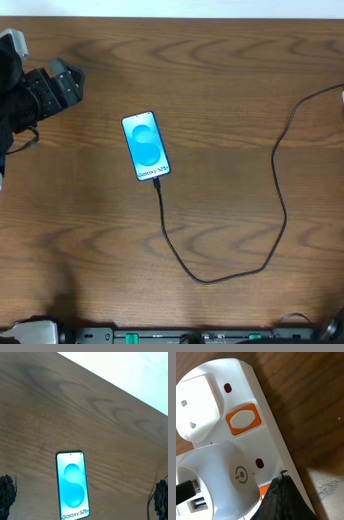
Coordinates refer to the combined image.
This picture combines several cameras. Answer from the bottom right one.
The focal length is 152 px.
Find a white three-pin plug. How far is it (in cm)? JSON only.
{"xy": [194, 410], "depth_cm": 11.3}
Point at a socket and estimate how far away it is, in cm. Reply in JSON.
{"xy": [268, 440], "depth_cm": 10.3}
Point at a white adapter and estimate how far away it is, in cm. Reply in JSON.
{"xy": [229, 475], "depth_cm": 7.7}
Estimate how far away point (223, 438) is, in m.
0.109
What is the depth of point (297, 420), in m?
0.113
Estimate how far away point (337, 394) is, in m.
0.099
